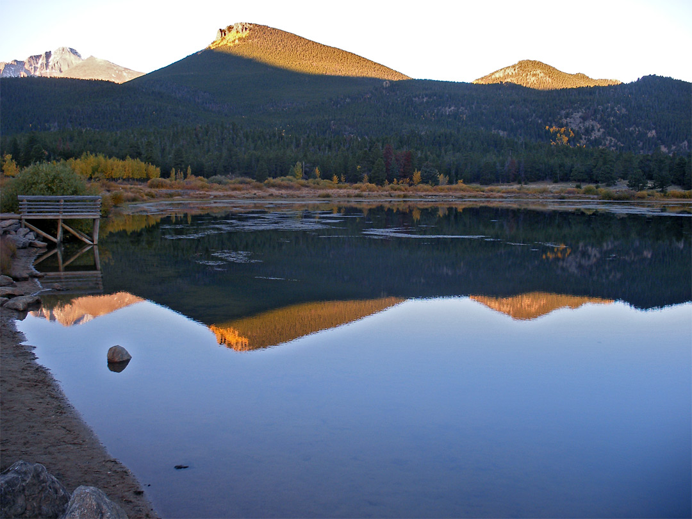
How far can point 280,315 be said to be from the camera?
12219mm

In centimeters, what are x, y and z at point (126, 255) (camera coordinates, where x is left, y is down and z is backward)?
(745, -14, -2052)

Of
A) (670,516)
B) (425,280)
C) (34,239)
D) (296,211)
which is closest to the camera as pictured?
(670,516)

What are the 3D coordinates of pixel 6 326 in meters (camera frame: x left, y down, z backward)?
(5.94, 1.17, -10.55)

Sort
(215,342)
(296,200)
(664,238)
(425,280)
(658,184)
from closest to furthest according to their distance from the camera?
(215,342)
(425,280)
(664,238)
(296,200)
(658,184)

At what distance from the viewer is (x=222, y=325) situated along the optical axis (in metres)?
11.4

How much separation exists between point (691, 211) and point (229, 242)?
1536 inches

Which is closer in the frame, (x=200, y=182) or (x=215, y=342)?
(x=215, y=342)

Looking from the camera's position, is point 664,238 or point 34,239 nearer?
point 34,239

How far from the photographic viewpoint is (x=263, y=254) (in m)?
21.1

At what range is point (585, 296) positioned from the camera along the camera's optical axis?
15039 mm

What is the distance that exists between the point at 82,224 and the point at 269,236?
760 cm

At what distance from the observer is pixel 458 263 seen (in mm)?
19875

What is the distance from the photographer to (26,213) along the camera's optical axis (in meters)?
21.3

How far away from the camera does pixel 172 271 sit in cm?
1748

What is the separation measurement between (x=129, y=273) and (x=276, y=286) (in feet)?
15.8

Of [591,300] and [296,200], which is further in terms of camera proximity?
[296,200]

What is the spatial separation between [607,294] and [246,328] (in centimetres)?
949

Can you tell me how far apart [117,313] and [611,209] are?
45.7 m

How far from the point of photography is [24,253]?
19.7 meters

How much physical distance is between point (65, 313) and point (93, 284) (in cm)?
336

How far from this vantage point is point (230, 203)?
54.6m

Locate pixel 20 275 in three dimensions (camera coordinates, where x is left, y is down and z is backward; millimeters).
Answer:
(8191, 395, -15195)
